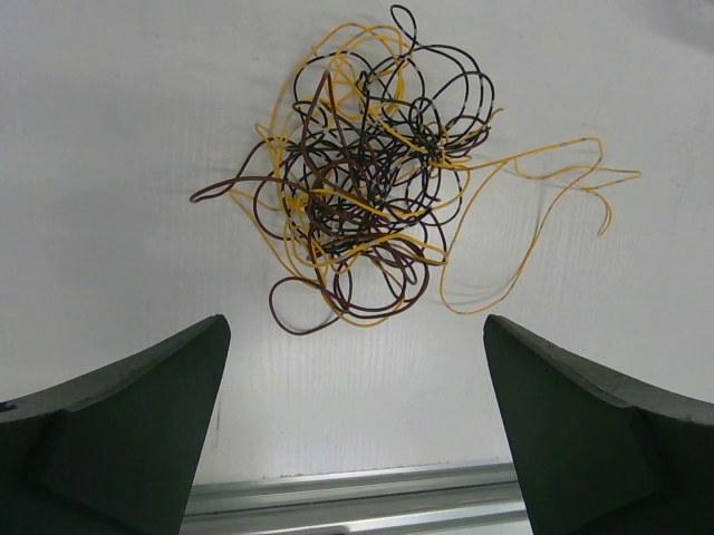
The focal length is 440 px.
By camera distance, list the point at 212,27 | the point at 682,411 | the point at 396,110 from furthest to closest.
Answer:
the point at 396,110 > the point at 212,27 > the point at 682,411

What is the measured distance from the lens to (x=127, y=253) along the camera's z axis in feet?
0.820

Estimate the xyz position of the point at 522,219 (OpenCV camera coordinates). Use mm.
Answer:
(128, -43, 302)

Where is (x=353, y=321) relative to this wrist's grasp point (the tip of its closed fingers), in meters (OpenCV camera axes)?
(0.009, 0.010, 0.140)

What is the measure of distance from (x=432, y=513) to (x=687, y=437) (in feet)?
1.089

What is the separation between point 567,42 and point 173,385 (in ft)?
1.047

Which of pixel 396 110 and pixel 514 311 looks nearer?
pixel 396 110

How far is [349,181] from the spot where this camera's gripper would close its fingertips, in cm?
13.3

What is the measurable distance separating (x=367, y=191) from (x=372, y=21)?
0.100 metres

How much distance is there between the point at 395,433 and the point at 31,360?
0.236 metres

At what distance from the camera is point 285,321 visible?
0.918 feet

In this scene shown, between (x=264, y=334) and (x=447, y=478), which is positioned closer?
(x=264, y=334)

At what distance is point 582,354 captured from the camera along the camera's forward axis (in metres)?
0.340

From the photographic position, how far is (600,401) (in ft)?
0.247

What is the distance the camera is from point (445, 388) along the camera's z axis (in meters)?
0.319

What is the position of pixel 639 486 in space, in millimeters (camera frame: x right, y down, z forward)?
(46, 31, 65)

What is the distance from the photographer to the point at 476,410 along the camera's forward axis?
329 millimetres

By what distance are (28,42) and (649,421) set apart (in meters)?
0.291

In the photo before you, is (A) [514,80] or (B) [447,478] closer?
(A) [514,80]

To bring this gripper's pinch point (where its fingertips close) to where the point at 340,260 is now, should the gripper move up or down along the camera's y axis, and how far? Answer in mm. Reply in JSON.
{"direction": "up", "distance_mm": 29}

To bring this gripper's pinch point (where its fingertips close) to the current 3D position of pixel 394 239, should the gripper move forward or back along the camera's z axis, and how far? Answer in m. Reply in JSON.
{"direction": "forward", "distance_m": 0.120}

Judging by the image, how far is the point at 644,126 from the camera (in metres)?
0.308

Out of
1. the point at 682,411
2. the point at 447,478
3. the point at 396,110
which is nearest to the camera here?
the point at 682,411

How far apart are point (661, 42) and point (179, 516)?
400mm

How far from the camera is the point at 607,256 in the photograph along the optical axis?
0.325m

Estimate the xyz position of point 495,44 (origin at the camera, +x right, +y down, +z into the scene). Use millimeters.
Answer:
(99, -151, 271)

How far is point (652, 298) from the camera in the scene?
0.344m
